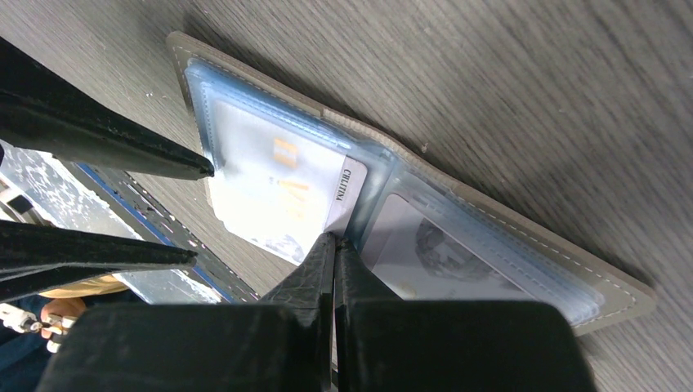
Euclidean the surface at (20, 240)–the surface at (248, 77):
8cm
the surface at (502, 71) depth:
8cm
the surface at (65, 235) camera range:
10cm
camera distance difference the surface at (248, 77) vs the surface at (653, 68):
4cm
measured depth of the surface at (587, 301):
9cm
lens-to-surface at (573, 265) distance:
9cm
